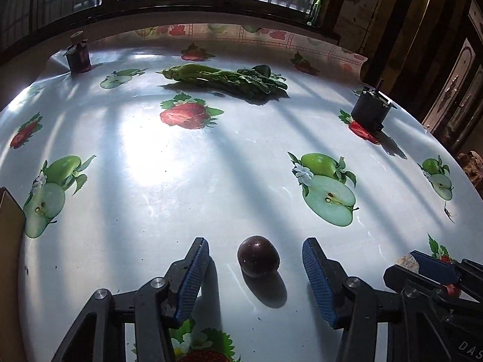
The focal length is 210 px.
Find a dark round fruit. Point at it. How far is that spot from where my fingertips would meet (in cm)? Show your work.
Where the fingertips would meet: at (255, 241), depth ≈ 13.1 cm
Dark round fruit: at (258, 256), depth ≈ 10.8 cm
Forward = object depth − fingertip depth = 10.8 − 13.1 = -2.3 cm
Right of the fingertips ≈ 0.2 cm
Down from the fingertips ≈ 0.2 cm
Distance = √(forward² + right² + down²) = √((-2.3)² + 0.2² + 0.2²) = 2.3 cm
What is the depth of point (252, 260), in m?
0.108
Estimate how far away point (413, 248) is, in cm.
15.8
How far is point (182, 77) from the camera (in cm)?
25.6
